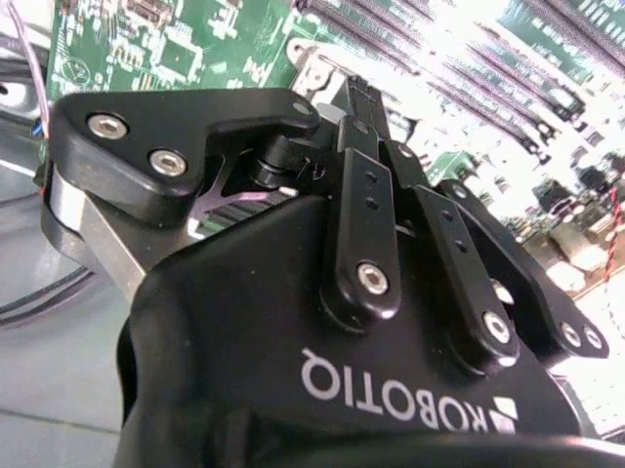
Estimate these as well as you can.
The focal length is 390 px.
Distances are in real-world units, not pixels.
Going straight from the point at 305,292 to the point at 69,191 covers 1.9 inches.
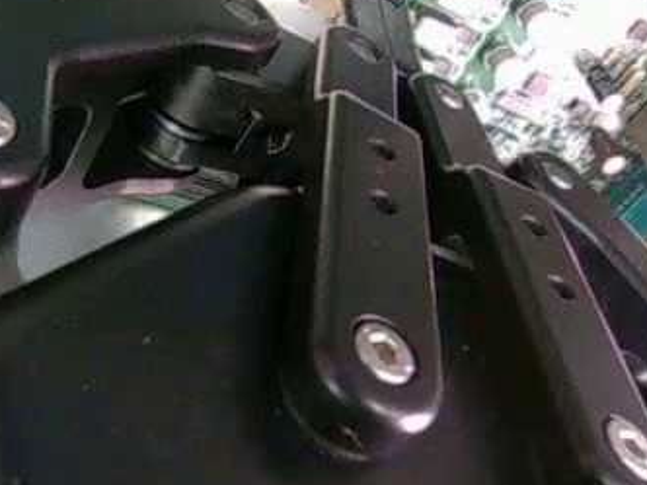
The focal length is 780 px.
Going straight from the point at 550,45 to the point at 306,232 covers 5.8 inches.
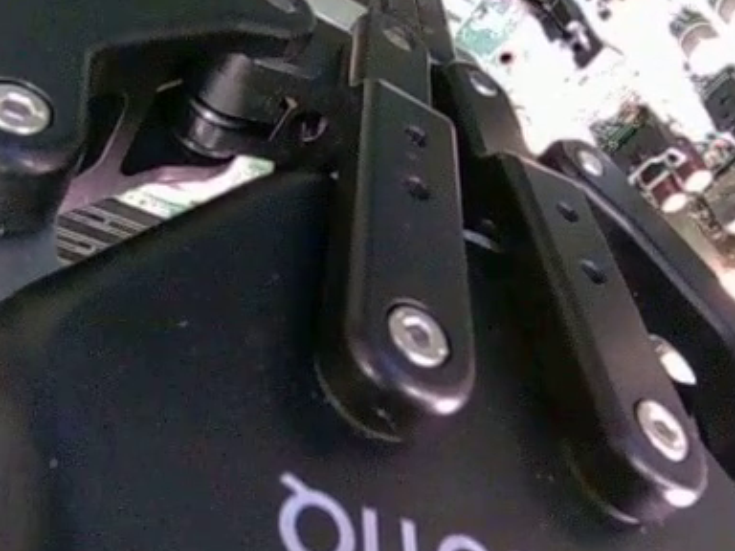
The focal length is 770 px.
Going straight from the point at 222,54 to the point at 649,352 covers 2.5 inches.
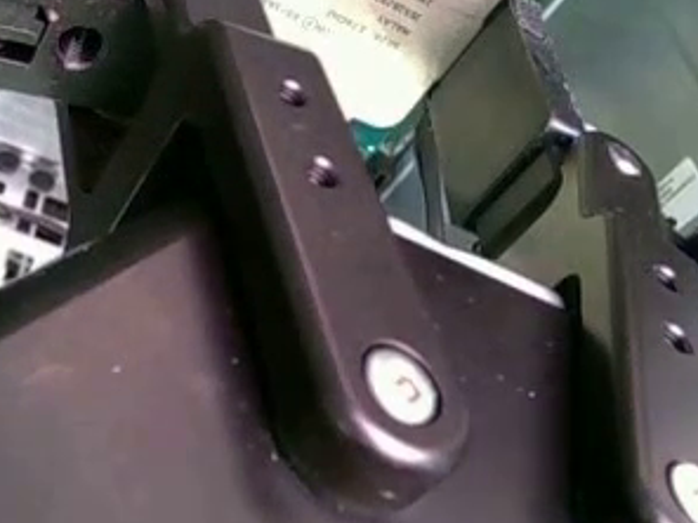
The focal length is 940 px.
Going straight from the point at 203,279 to the point at 12,41 covers 1.7 inches.
